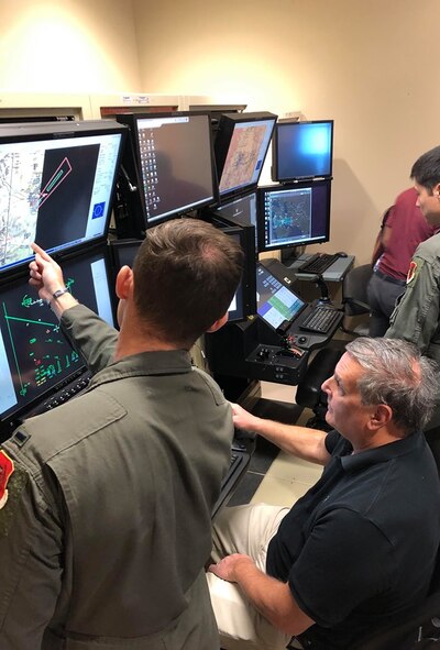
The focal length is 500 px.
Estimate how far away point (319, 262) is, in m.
3.91
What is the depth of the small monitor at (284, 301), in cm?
275.2
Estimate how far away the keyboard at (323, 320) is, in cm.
282.0
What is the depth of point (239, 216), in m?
2.56
